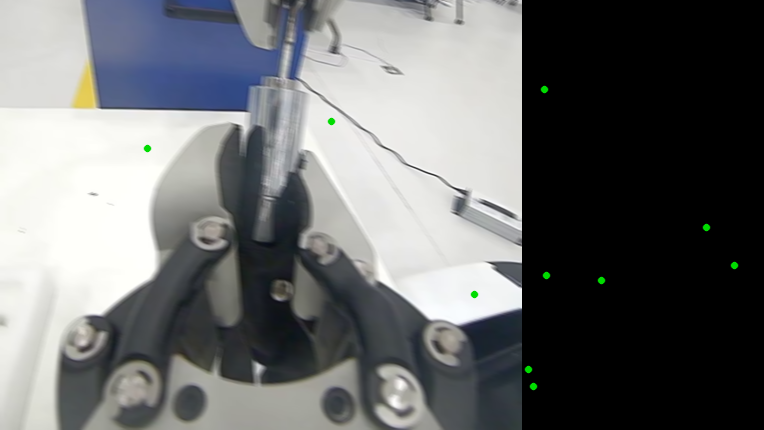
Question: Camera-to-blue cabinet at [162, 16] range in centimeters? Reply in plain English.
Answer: 56.6 centimeters or so.

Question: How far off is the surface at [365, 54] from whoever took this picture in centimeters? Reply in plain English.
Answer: I'd estimate 260.2 centimeters.

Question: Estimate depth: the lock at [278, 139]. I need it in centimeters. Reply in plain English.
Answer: 11.6 centimeters from the camera.

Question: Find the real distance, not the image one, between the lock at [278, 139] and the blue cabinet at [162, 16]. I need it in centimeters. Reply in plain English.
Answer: 58.1 centimeters or so.

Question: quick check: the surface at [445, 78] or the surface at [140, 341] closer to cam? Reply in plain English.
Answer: Going with the surface at [140, 341].

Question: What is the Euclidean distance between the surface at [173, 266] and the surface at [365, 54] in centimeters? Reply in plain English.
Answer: approx 295.3 centimeters

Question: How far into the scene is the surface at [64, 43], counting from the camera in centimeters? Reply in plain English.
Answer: Around 191.5 centimeters.

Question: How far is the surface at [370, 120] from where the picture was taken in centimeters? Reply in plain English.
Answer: Close to 195.3 centimeters.

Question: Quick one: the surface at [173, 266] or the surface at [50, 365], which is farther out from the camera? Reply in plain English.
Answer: Looks like the surface at [50, 365].

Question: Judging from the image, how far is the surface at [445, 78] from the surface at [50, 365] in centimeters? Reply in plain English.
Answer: approx 297.3 centimeters

